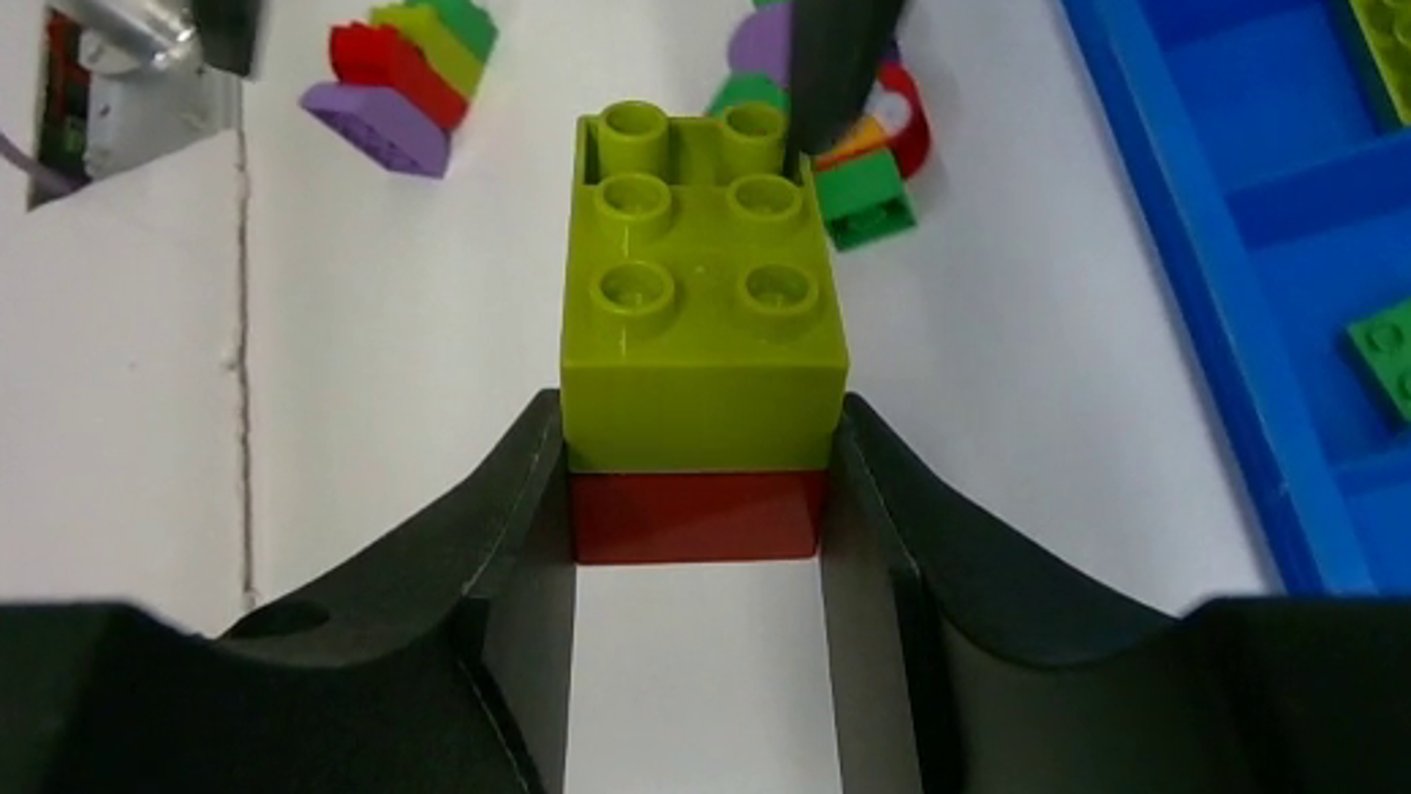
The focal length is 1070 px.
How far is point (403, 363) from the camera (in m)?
0.446
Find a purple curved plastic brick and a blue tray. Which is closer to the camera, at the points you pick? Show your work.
Purple curved plastic brick: pixel (379, 121), depth ≈ 43.8 cm
Blue tray: pixel (1295, 216), depth ≈ 32.8 cm
Comparison: 32.8 < 43.8
Closer to the camera: blue tray
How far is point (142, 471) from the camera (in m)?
0.465
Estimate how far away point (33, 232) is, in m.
0.542
